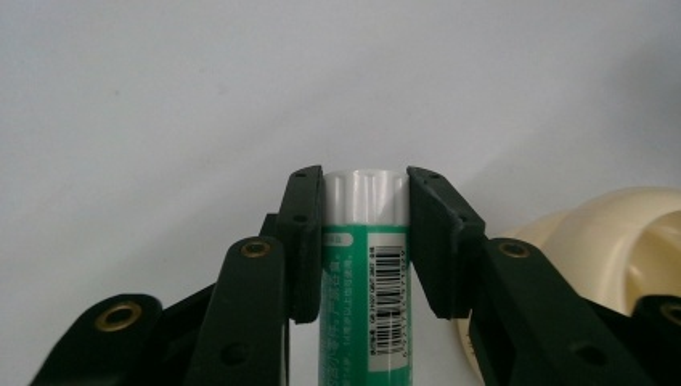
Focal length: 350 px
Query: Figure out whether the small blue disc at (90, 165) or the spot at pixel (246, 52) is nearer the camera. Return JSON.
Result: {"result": null}
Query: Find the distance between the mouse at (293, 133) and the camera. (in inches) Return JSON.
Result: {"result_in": null}
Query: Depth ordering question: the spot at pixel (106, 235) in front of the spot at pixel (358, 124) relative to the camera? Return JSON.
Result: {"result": true}
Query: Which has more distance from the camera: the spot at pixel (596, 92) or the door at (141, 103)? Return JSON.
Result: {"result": null}
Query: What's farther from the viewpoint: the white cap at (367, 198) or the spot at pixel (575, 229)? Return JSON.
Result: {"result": "spot at pixel (575, 229)"}
